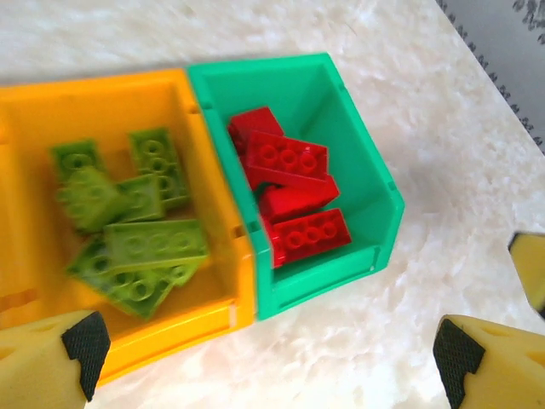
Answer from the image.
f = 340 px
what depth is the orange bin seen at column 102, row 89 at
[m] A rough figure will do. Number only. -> 0.21
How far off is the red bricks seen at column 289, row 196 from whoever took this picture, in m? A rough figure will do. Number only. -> 0.27
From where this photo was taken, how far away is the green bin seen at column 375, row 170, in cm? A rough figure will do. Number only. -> 25
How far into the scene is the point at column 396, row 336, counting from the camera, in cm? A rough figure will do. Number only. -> 29
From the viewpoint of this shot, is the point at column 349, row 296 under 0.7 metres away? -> Yes
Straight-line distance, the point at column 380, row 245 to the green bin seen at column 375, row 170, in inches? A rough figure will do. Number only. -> 2
